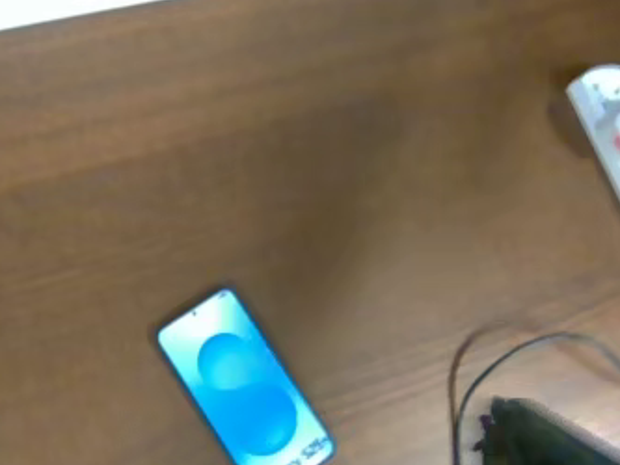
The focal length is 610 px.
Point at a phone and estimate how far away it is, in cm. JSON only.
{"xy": [270, 432], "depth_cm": 47.4}
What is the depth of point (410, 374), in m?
0.517
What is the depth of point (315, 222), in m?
0.543
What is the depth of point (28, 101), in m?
0.527
